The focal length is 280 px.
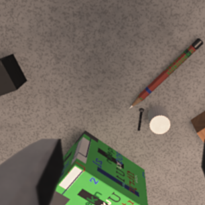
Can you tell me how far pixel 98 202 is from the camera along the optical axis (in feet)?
0.840

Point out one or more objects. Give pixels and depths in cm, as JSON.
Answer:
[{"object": "cap", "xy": [159, 119], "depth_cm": 26.5}, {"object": "box", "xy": [96, 198], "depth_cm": 25.5}, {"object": "bolt", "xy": [140, 118], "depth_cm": 29.0}, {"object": "pencil", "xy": [168, 71], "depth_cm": 26.5}]

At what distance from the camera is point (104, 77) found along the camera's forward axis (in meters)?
0.280

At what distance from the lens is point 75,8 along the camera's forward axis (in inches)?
10.18

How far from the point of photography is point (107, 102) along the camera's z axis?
0.290 m

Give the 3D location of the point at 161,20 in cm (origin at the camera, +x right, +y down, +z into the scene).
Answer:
(5.5, -7.6, 25.5)

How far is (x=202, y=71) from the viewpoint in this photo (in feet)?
0.884

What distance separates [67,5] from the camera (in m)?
0.258

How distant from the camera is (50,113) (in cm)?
30.0

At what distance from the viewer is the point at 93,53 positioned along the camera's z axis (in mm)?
272
